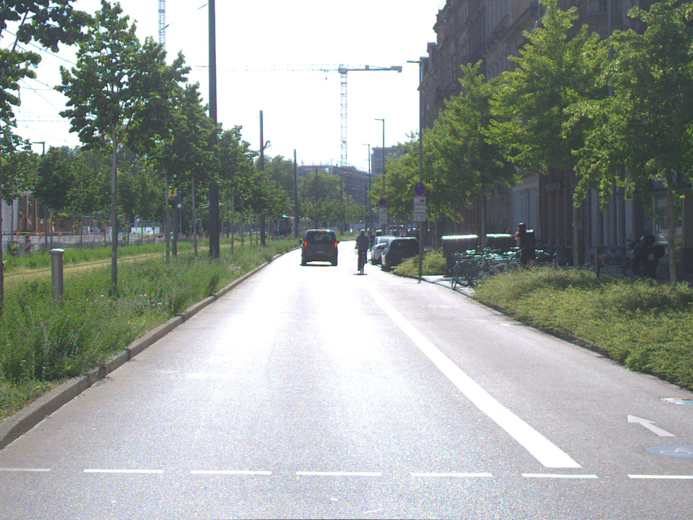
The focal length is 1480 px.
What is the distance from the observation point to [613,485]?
9.57 m

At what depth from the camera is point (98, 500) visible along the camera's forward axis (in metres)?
8.58

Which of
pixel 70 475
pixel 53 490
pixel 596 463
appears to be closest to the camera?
pixel 53 490

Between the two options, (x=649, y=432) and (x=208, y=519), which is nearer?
(x=208, y=519)

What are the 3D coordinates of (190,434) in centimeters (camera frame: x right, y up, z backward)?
(-119, -133, -1138)

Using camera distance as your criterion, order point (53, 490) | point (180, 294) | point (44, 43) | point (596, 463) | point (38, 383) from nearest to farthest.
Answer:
point (53, 490) → point (596, 463) → point (38, 383) → point (44, 43) → point (180, 294)

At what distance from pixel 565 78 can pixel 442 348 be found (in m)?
16.3

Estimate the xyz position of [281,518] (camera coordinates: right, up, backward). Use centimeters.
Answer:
(-35, -139, -803)

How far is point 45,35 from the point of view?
1602cm

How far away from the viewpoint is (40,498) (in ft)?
28.2

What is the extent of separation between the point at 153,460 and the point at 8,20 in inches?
314

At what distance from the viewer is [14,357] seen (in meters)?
14.0

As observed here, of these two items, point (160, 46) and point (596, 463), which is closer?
point (596, 463)

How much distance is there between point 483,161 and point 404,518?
46708mm

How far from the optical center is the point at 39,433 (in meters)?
11.3

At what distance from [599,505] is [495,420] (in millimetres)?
3858

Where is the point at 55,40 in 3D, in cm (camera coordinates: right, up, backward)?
(-314, 235, -1596)

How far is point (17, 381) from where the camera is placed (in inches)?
520

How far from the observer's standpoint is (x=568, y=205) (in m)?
68.1

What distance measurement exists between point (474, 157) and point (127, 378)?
4223 centimetres

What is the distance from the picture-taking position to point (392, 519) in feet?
26.4

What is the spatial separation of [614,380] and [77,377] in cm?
615

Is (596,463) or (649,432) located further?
(649,432)
